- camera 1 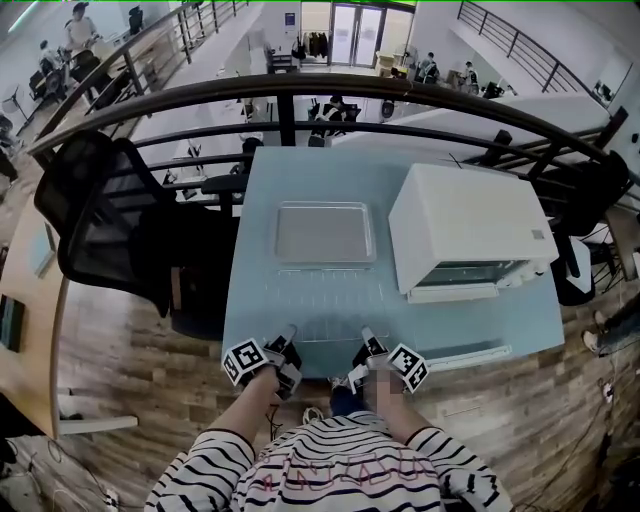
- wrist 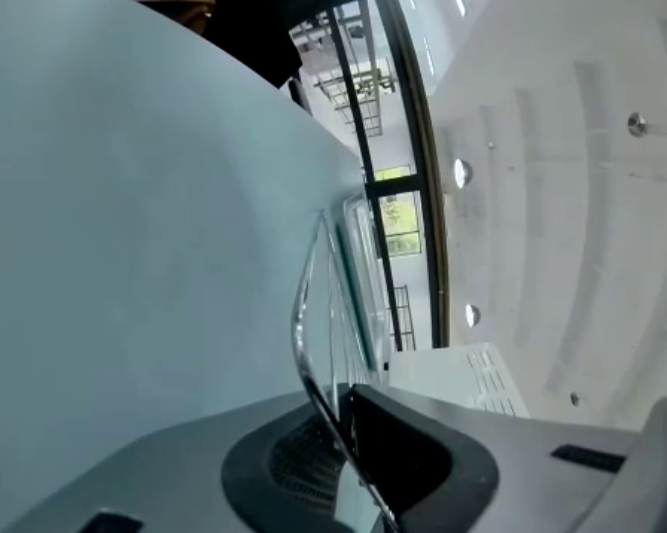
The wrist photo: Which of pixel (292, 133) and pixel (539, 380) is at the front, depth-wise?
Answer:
Pixel (292, 133).
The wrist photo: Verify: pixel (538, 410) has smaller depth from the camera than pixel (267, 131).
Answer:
No.
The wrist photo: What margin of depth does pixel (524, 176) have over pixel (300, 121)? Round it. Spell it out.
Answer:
Two hundred eighty-six centimetres.
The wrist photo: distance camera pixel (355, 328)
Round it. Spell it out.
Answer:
Thirty-two centimetres.
